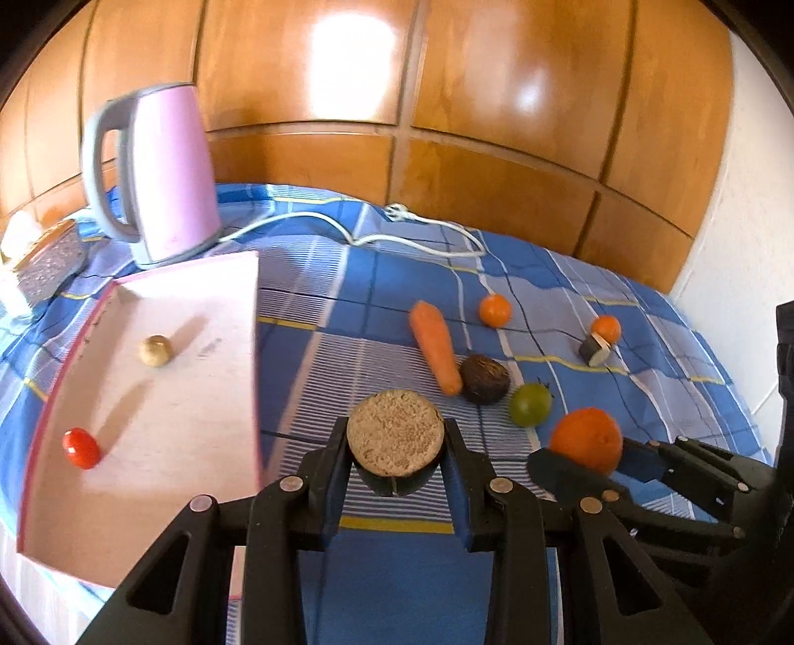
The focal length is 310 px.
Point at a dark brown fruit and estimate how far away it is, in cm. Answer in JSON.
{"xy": [484, 378], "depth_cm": 21.3}
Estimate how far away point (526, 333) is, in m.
0.301
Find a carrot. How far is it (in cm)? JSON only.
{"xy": [434, 346], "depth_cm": 23.3}
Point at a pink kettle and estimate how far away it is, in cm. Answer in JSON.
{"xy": [164, 174], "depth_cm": 23.3}
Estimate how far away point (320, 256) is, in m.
0.330
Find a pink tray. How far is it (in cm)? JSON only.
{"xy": [209, 318], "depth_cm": 23.9}
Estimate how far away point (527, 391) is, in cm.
20.0
